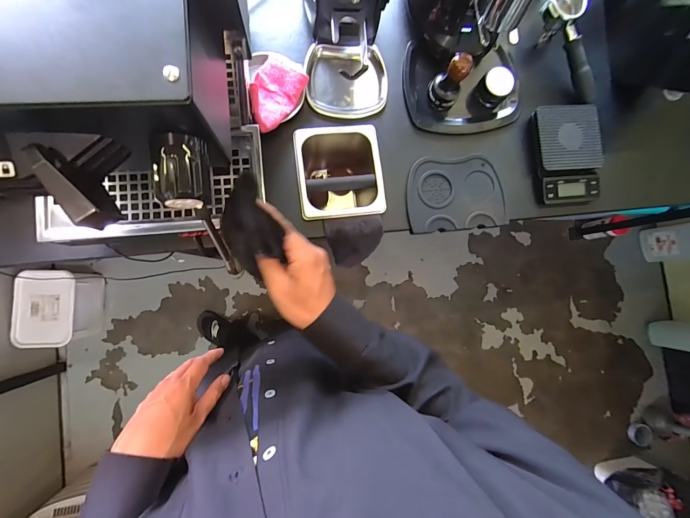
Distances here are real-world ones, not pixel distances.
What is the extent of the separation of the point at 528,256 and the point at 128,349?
198.8 cm

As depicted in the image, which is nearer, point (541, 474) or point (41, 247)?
point (541, 474)

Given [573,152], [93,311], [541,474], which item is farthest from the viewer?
[93,311]

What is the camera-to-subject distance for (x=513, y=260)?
1566mm

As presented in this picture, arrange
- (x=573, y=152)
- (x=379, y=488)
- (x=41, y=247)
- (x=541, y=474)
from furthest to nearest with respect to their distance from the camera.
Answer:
(x=573, y=152), (x=41, y=247), (x=541, y=474), (x=379, y=488)

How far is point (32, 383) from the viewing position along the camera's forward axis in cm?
119.6

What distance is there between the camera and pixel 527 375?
5.195ft

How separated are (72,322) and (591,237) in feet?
7.67

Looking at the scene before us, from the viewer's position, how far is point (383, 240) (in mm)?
1469

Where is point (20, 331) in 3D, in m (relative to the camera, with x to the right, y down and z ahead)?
(-1.213, 0.269, 1.151)

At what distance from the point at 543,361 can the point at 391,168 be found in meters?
1.51

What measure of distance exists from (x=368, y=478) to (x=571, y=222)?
1716 mm

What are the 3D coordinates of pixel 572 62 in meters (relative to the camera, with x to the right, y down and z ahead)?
(0.455, -0.392, 0.615)

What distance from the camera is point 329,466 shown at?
8.79 inches

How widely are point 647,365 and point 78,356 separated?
2827mm

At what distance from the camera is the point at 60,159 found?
0.735 ft

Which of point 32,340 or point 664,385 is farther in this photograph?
point 664,385

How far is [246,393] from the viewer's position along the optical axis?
0.38 m

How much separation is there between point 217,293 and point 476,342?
1304 millimetres

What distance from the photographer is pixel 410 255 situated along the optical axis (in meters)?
1.51

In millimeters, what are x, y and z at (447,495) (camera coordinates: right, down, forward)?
(67, 153, 200)

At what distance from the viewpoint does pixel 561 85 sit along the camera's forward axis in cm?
64.0
